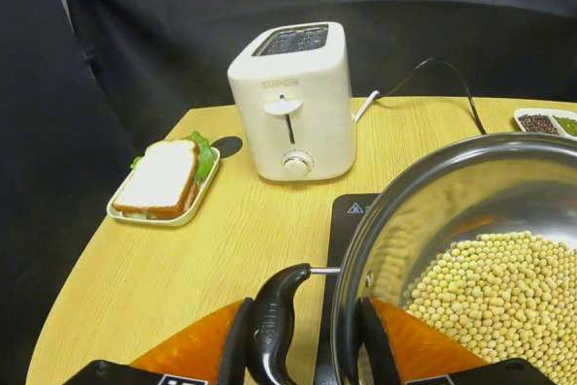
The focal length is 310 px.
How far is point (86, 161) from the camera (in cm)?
53.1
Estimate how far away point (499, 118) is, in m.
0.427
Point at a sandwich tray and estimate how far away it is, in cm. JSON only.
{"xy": [184, 217], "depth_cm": 30.5}
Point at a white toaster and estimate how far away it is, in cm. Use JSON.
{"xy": [291, 67], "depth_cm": 26.4}
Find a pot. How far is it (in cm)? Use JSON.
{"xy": [510, 181], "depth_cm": 19.5}
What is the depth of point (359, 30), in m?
0.503
